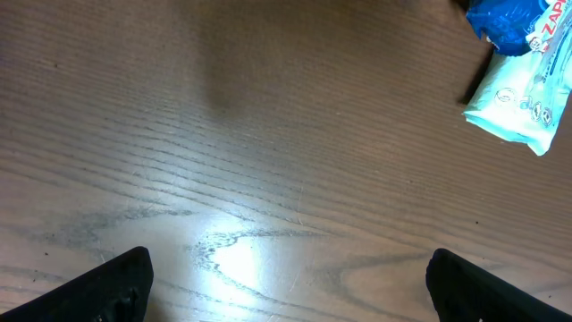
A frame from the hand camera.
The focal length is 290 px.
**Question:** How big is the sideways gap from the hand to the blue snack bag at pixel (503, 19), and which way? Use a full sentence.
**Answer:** The off-center distance of the blue snack bag at pixel (503, 19) from the gripper centerline is 13.2 centimetres to the right.

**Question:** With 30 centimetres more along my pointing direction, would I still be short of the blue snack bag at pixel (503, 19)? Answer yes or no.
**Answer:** no

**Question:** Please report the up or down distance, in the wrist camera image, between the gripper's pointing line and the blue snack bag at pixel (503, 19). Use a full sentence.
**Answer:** The up/down offset of the blue snack bag at pixel (503, 19) from the tool axis, in the gripper's frame, is 7.3 centimetres up.

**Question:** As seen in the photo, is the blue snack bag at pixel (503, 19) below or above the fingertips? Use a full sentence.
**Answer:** The blue snack bag at pixel (503, 19) appears above the fingertips in the photo.

